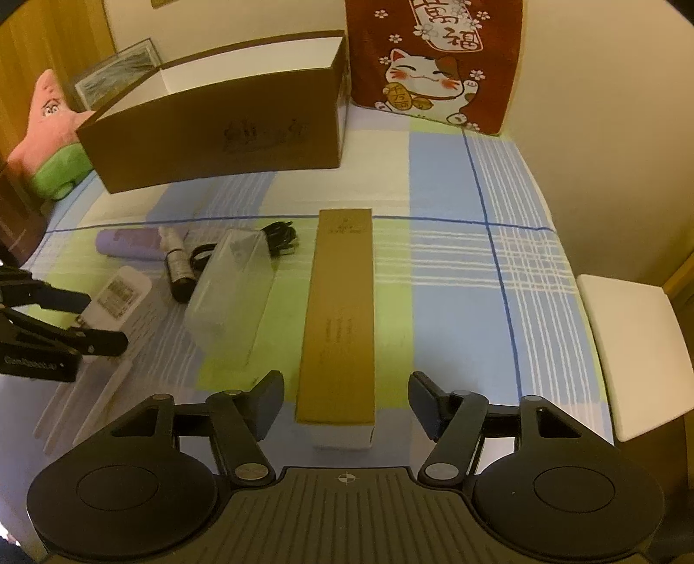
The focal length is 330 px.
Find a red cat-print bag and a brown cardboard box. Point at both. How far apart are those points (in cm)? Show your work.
Red cat-print bag: at (430, 59), depth ≈ 32.4 cm
Brown cardboard box: at (336, 402), depth ≈ 12.9 cm
Difference in the image plane ≈ 36.9 cm
Depth difference = 32.4 − 12.9 = 19.5 cm
Straight-line distance = √(difference in the image plane² + depth difference²) = √(36.9² + 19.5²) = 41.7 cm
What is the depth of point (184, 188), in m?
0.343
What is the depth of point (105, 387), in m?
0.200
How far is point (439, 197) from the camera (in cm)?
30.6
